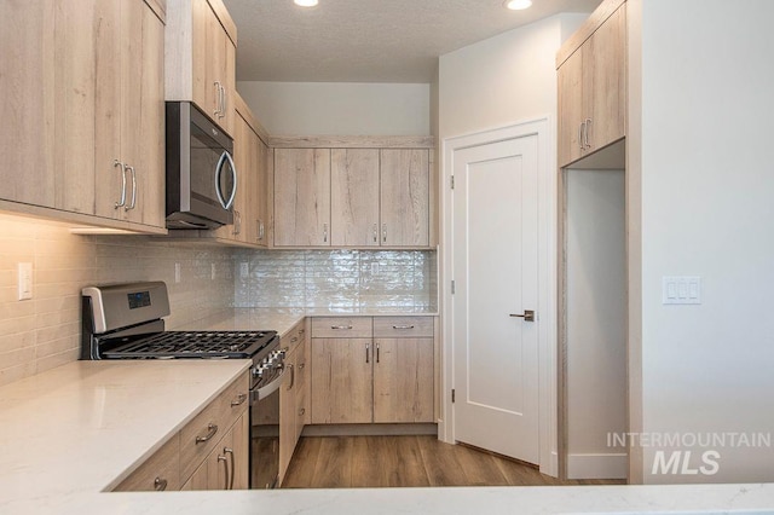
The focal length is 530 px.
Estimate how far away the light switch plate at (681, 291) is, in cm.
205.5
